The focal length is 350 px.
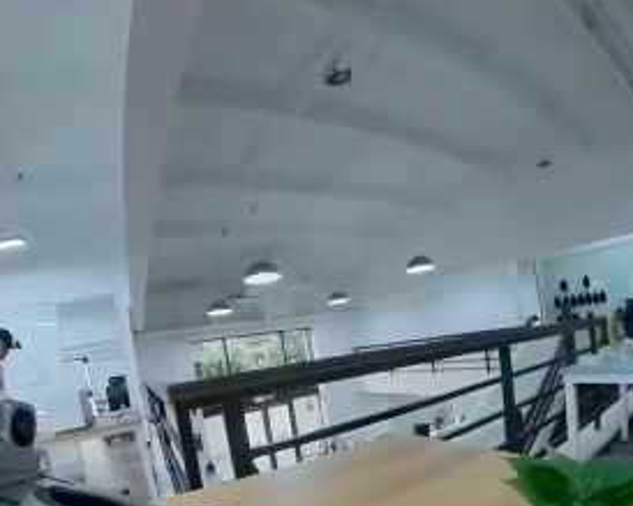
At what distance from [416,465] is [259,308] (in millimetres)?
6262

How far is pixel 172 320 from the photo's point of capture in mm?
6274

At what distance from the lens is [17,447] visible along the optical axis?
0.364 ft

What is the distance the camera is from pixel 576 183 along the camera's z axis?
4.993 m

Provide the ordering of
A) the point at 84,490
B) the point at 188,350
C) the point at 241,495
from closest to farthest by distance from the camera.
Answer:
the point at 84,490 → the point at 241,495 → the point at 188,350

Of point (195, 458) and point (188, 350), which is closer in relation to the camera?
point (195, 458)

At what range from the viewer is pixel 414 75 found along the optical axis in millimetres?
3582

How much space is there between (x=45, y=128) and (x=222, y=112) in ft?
5.708

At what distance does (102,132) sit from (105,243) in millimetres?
2275

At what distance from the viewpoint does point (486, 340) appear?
156.0 cm

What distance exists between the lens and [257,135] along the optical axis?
422.8 cm

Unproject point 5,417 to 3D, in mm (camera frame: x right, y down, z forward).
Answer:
(-139, 60, 111)

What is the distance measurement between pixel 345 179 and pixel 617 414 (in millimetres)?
4498

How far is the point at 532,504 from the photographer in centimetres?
24.5

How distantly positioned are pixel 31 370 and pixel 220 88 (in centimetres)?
411.8

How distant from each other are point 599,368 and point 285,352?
570.1 cm

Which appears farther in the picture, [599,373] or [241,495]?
[599,373]

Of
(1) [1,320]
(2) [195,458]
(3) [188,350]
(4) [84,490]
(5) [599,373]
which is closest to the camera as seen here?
(4) [84,490]

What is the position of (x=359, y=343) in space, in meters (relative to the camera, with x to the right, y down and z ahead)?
(0.837, 1.708, 6.544)

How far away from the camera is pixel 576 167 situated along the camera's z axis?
4998mm

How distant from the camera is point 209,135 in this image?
407.5 cm

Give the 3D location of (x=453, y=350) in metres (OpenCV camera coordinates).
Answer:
(0.610, 0.400, 1.425)

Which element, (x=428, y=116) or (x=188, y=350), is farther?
(x=188, y=350)
